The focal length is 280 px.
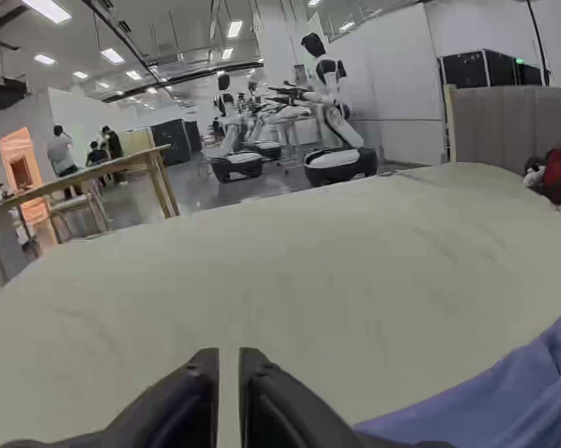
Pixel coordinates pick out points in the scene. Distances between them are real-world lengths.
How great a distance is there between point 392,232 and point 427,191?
35.7cm

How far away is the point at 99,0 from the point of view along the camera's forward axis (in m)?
4.318

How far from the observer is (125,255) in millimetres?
761

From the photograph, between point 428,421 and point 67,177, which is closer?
point 428,421

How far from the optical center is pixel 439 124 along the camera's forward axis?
8.211 feet

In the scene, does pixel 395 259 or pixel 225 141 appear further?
pixel 225 141

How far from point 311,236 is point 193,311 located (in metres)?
0.354

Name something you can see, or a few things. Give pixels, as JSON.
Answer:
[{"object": "shirt", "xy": [520, 393]}]

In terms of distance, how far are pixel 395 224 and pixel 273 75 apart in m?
5.682

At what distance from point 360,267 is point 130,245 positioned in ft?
2.383

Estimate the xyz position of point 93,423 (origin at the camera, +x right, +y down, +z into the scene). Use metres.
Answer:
(-0.220, 0.253, 0.232)

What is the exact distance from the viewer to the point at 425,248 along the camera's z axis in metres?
0.548

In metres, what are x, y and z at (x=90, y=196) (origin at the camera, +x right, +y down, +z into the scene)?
(-2.032, -0.315, 2.530)

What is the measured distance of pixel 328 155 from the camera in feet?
8.620

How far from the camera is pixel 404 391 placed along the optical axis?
259mm

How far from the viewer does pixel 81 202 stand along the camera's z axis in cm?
243.1

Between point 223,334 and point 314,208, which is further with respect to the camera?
point 314,208

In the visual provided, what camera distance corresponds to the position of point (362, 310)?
0.407m
